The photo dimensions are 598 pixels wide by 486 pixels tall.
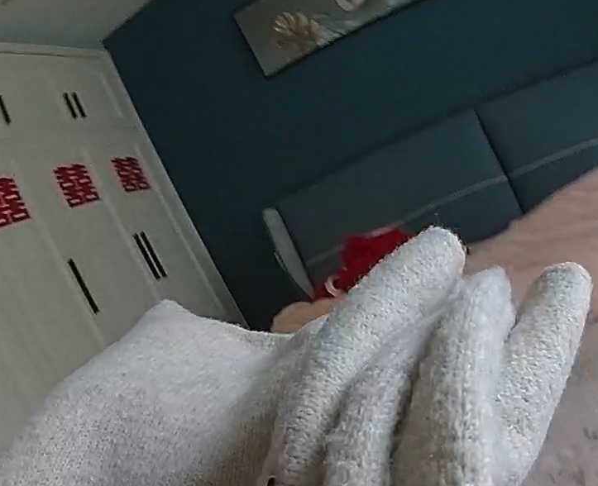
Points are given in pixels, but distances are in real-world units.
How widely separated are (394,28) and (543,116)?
70.8cm

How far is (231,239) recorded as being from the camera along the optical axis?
236.7cm

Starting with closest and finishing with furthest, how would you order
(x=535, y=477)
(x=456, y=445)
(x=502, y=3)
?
(x=456, y=445)
(x=535, y=477)
(x=502, y=3)

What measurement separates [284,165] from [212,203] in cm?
39.2

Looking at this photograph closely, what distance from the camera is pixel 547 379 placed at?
104mm

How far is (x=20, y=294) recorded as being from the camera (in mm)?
1445

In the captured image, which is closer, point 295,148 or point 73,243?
point 73,243

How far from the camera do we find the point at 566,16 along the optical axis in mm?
1762

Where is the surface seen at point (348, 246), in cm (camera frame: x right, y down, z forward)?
(15.5, 1.1, 161.8)

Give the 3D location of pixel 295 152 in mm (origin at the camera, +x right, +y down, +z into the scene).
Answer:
(-19, -395, 2210)

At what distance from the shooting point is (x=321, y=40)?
6.962ft

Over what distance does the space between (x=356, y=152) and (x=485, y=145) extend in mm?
527

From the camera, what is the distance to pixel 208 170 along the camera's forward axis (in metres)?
2.367

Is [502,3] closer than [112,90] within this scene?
Yes

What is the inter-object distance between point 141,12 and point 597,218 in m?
2.283

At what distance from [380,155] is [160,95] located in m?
1.146

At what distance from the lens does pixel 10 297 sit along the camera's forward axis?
140.5 cm

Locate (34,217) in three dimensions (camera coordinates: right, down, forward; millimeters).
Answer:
(-924, -135, 1638)

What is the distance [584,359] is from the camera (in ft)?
2.926

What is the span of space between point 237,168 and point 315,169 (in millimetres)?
367

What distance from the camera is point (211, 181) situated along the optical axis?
7.780 feet

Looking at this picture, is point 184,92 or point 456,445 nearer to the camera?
point 456,445

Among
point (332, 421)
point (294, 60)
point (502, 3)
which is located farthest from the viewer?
point (294, 60)
